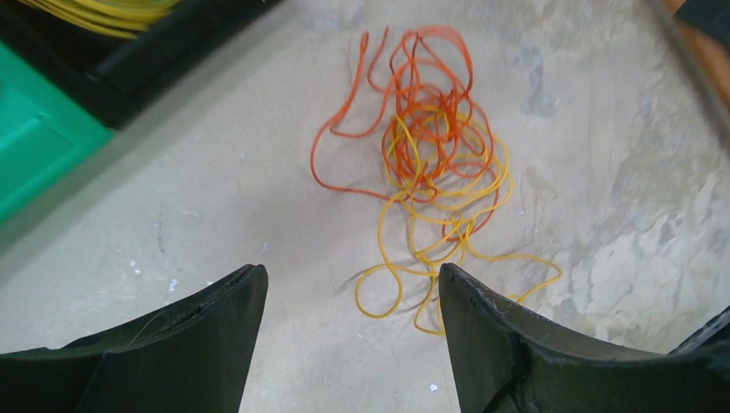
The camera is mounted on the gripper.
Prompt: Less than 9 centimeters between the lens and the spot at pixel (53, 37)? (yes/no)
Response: No

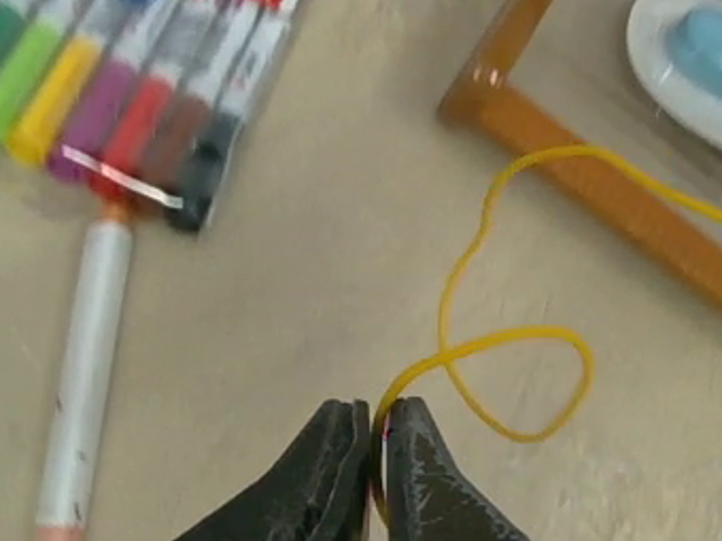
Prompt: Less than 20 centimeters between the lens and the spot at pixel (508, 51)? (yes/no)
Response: No

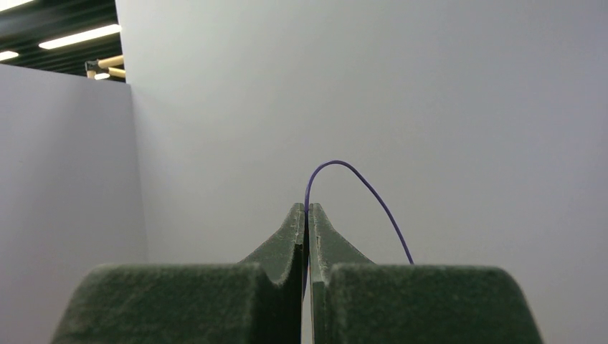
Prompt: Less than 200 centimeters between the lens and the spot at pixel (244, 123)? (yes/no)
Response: Yes

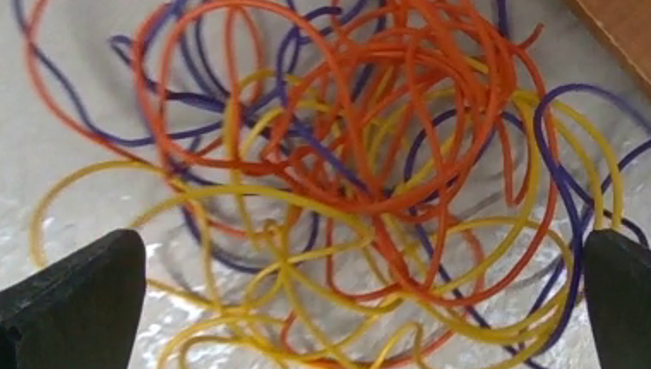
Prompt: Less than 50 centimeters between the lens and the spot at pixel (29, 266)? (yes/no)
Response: Yes

